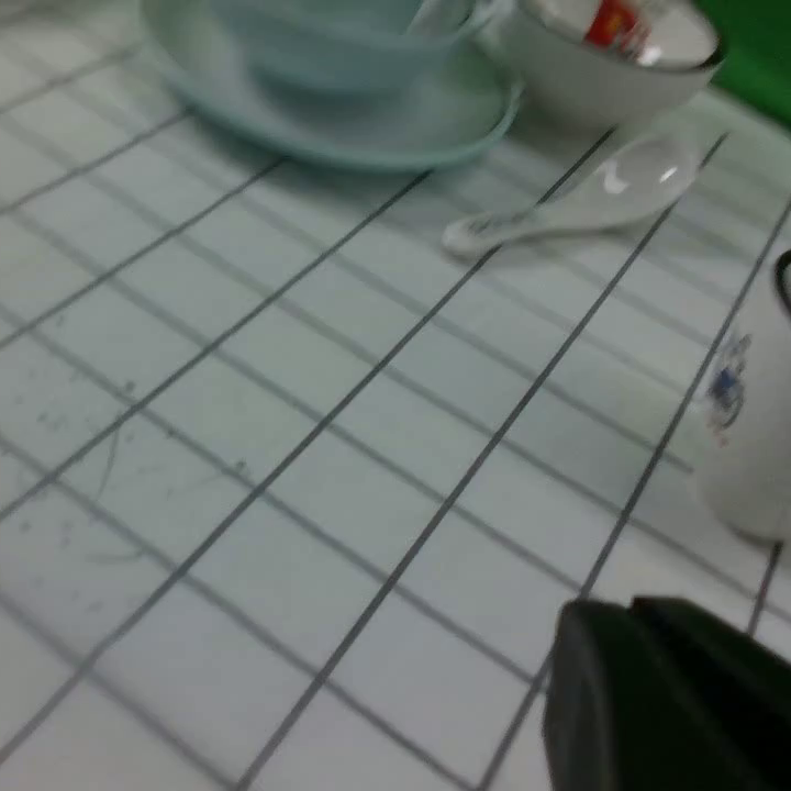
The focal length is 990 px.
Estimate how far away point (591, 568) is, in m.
0.309
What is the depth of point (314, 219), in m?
0.403
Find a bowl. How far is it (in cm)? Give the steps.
Position in the image: (595, 89)
Edges: (510, 64), (721, 64)
Apparent size = 721 - 510 = 211 px
Physical size ~ 9.4 cm
Distance from the camera = focal length * physical size / apparent size = 990 * 9.4 / 211 = 44.1 cm
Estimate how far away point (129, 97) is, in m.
0.432
